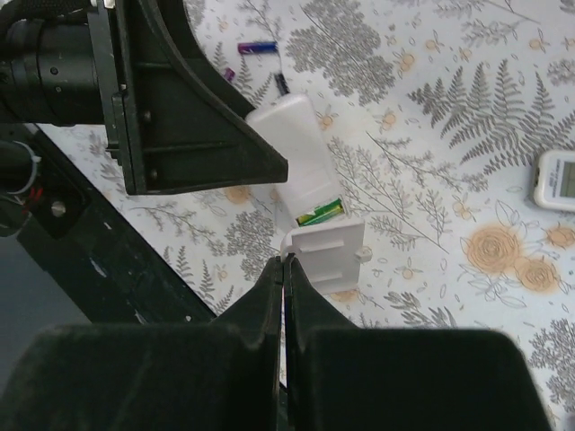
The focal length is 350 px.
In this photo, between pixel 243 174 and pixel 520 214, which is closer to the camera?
pixel 243 174

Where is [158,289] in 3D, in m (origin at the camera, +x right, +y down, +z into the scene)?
(-0.147, 0.080, 0.399)

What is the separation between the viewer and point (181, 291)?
39.2cm

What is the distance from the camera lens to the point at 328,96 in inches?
14.04

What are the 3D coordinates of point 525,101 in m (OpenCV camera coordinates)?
(0.212, -0.105, 0.312)

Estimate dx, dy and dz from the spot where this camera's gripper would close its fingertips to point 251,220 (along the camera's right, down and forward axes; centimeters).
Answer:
(-3.7, -1.8, 22.3)

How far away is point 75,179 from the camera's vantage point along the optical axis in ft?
1.420

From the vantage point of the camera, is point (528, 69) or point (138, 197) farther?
point (138, 197)

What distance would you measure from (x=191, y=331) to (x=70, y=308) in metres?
0.478

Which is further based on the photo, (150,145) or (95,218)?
(95,218)

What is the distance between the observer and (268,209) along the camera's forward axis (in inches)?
14.50

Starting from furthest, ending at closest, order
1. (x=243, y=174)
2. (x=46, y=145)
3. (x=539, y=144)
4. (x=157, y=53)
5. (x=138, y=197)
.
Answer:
(x=46, y=145) → (x=138, y=197) → (x=539, y=144) → (x=243, y=174) → (x=157, y=53)

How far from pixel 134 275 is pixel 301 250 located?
12.95 inches

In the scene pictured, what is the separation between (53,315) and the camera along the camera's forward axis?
43.3cm

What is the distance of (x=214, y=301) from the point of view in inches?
14.94

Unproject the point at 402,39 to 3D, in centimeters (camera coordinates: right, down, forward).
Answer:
(11.2, -17.6, 34.1)

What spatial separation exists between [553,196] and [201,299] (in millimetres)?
343

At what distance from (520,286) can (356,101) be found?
0.228m

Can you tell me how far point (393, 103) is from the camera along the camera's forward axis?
13.42 inches

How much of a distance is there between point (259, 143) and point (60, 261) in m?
0.371

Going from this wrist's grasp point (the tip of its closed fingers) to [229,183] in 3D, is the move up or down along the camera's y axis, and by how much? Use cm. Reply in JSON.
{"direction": "up", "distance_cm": 3.9}

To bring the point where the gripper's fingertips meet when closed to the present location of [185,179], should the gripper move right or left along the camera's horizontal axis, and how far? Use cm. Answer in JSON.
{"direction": "left", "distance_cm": 5.4}

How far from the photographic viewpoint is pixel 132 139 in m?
0.168

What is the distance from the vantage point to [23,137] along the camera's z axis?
445 millimetres

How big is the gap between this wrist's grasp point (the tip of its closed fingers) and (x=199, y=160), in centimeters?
8.0

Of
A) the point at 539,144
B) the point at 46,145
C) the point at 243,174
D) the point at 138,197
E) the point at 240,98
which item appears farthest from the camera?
the point at 46,145

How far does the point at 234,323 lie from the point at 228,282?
0.998ft
